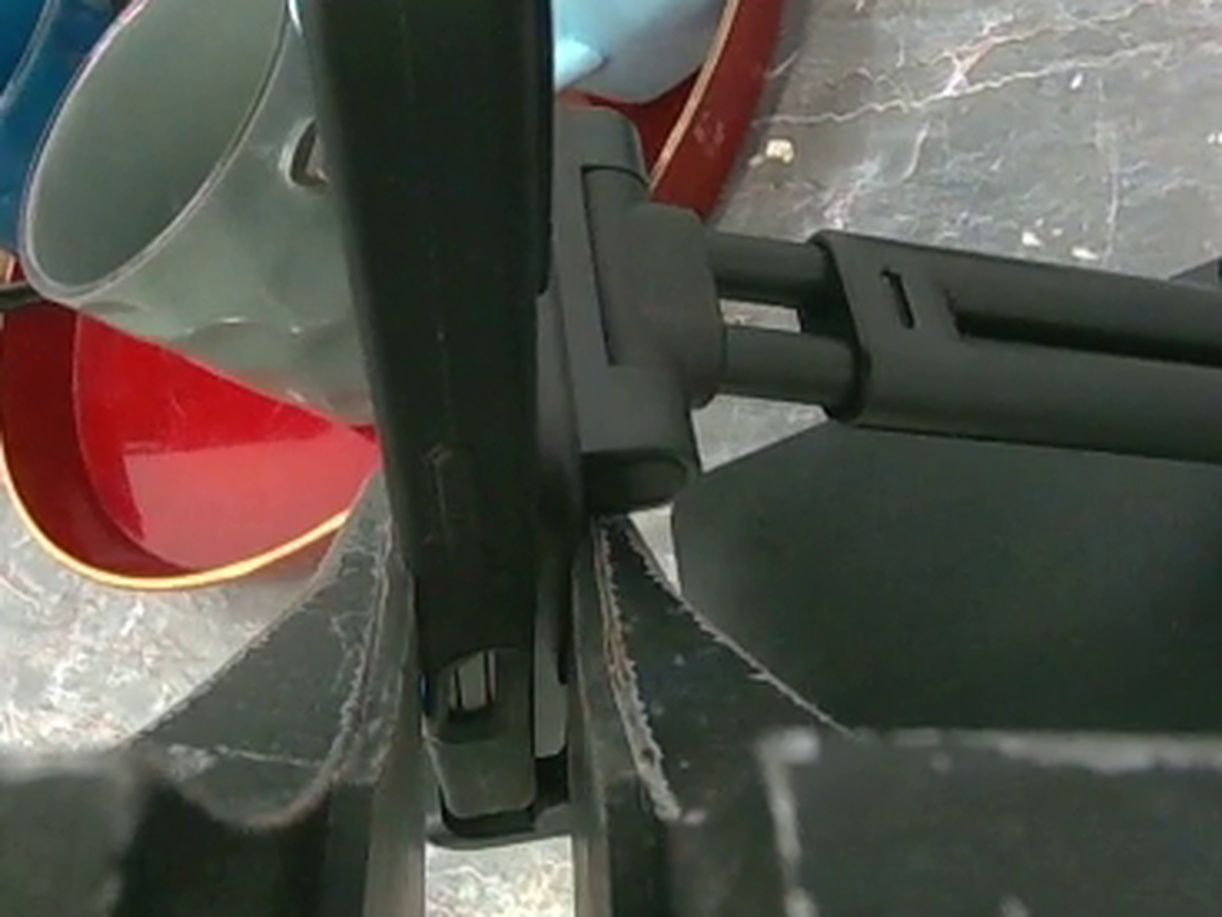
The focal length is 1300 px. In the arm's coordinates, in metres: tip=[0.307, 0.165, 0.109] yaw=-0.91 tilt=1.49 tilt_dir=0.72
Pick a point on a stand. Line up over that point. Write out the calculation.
Stand: pixel (1064, 529)
Where the gripper would land: (878, 725)
Offset right in the picture ≈ 0.038 m
Offset up in the picture ≈ 0.020 m
Picture right, in the arm's axes = (cos(yaw), sin(yaw)) = (cos(-0.91), sin(-0.91)) = (0.614, -0.790)
Picture up, in the arm's axes = (-sin(yaw), cos(yaw)) = (0.790, 0.614)
Move = offset right × picture right + offset up × picture up = 0.038 × (0.614, -0.790) + 0.020 × (0.790, 0.614) = (0.039, -0.018) m
Target = tip + move = (0.307, 0.165) + (0.039, -0.018) = (0.346, 0.147) m
Distance to move = √(0.039² + (-0.018)²) = 0.043 m
Lined up before the move (within 0.02 m)? 0.043 ≥ 0.02, so no
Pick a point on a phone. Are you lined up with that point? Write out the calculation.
Phone: pixel (416, 31)
Where the gripper would land: (878, 725)
Offset right in the picture ≈ 0.049 m (measured parallel to the ground, though from here the point appears left of the landing spot)
Offset up in the picture ≈ -0.014 m (measured parallel to the ground, though from here the point appears above the landing spot)
Picture right, in the arm's axes = (cos(yaw), sin(yaw)) = (cos(-0.91), sin(-0.91)) = (0.614, -0.790)
Picture up, in the arm's axes = (-sin(yaw), cos(yaw)) = (0.790, 0.614)
Move = offset right × picture right + offset up × picture up = 0.049 × (0.614, -0.790) + (-0.014) × (0.790, 0.614) = (0.019, -0.047) m
Target = tip + move = (0.307, 0.165) + (0.019, -0.047) = (0.326, 0.118) m
Distance to move = √(0.019² + (-0.047)²) = 0.051 m
Lined up (within 0.02 m)? 0.051 ≥ 0.02, so no
